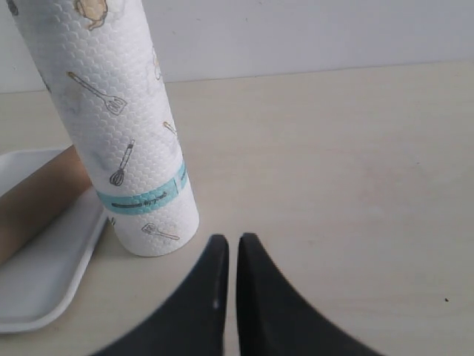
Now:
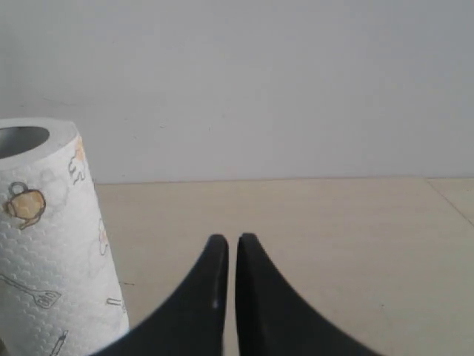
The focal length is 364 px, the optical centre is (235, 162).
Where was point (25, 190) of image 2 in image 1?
out of view
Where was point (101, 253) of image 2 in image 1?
[156, 77]
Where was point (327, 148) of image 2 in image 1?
[369, 35]
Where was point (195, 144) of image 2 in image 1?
[233, 38]
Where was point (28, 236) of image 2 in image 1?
[96, 39]
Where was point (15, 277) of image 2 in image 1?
[88, 80]
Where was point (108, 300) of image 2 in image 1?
[165, 124]
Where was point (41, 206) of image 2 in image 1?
[104, 10]
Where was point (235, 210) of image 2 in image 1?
[274, 99]
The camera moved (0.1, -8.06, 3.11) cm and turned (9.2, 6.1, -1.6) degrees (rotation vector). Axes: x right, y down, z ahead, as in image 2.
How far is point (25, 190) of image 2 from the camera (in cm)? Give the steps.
Same point in image 1: out of view, so can't triangulate
Depth by eye ≈ 18.3 cm
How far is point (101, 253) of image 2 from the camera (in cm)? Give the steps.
Same point in image 1: (156, 77)
Lens distortion: small
Without the rotation = (156, 77) rotated by (-9.2, -6.1, 1.6) degrees = (118, 133)
Parallax in y = 133 − 253 = -120 px
Pixels from centre = 133 − 162 = -29 px
Depth = (focal length × move down − pixels from centre × move ahead) ÷ parallax = (364 × (-8.06) − (-29) × 3.11) ÷ (-120) = (-2933.84 − (-90.19)) ÷ (-120) = -2843.65 ÷ (-120) = 23.7 cm
